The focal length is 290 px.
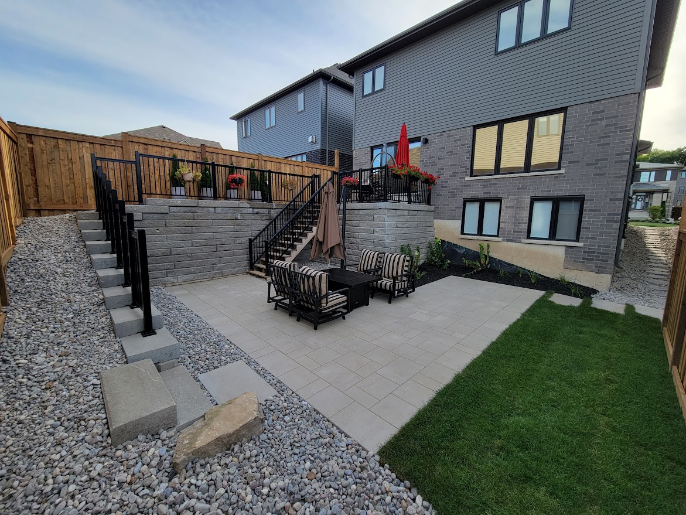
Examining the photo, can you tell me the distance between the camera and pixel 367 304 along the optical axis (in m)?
5.97

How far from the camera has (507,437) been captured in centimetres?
246

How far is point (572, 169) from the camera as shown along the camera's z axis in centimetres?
765

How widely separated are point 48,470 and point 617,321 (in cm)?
781

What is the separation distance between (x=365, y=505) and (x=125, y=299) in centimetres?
368

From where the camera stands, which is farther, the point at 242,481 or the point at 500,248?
the point at 500,248

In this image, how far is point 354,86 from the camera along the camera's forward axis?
41.5 ft

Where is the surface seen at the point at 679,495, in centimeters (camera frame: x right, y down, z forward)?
(228, 161, 197)

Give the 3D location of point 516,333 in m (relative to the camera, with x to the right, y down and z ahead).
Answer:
(2.82, 1.24, 4.72)

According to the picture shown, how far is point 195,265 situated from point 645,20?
12.1 m

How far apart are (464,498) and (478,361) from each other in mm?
2112

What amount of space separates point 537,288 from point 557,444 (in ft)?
20.3

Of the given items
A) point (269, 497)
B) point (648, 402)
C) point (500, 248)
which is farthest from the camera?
point (500, 248)

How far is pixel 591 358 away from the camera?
156 inches

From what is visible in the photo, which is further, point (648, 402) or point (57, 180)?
point (57, 180)

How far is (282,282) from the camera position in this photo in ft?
17.7

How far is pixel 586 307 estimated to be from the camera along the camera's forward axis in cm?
625

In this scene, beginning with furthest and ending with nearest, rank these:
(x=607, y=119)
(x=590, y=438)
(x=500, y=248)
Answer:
1. (x=500, y=248)
2. (x=607, y=119)
3. (x=590, y=438)

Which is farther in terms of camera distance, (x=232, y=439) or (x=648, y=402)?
(x=648, y=402)

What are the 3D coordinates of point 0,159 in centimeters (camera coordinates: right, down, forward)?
(-549, -158, 466)

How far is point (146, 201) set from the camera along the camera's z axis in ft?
23.3

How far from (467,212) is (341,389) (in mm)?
8287

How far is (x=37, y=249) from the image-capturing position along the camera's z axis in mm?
4699
